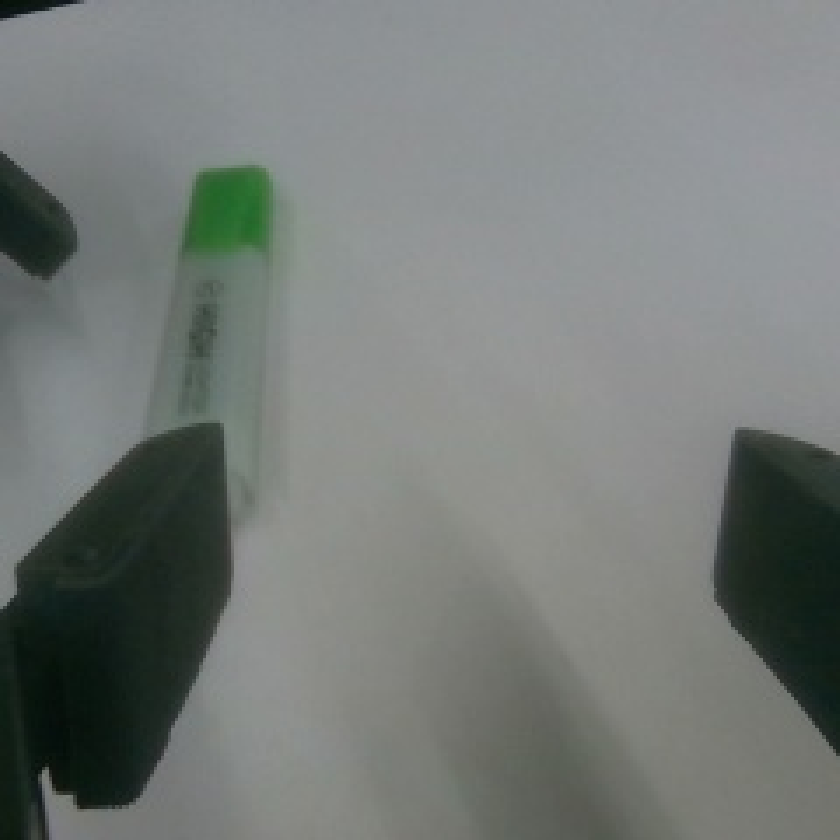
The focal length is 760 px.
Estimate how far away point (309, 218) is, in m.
0.232
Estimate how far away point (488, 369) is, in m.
0.191
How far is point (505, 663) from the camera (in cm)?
14.7
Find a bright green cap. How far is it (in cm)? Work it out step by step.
Pixel: (229, 225)
Endpoints: (190, 208), (271, 208)
Size in the image = 271 - 190 = 81 px
Physical size: about 2.4 cm
Distance from the camera = focal length * physical size / size in the image = 760 * 2.4 / 81 = 22.5 cm
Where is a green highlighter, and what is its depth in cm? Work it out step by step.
Pixel: (211, 362)
Endpoints: (164, 338), (262, 345)
Size in the image = sqrt((262 - 164)^2 + (345 - 338)^2) = 98 px
Physical size: about 2.6 cm
Distance from the camera = focal length * physical size / size in the image = 760 * 2.6 / 98 = 20.2 cm
